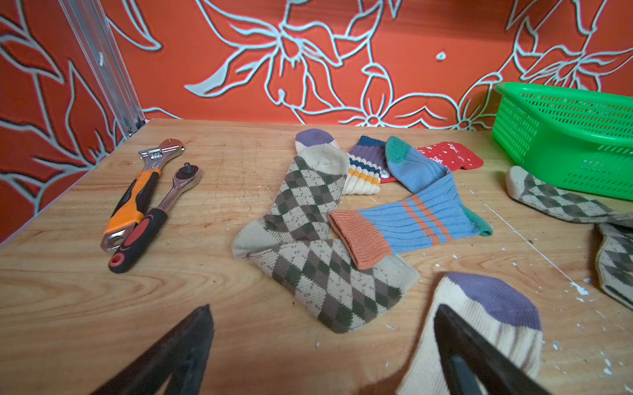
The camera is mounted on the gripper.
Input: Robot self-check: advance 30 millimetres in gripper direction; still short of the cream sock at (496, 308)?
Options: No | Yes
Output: Yes
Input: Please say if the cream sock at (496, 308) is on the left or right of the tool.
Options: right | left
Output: right
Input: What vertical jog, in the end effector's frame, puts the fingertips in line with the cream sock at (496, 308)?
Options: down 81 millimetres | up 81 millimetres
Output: down 81 millimetres
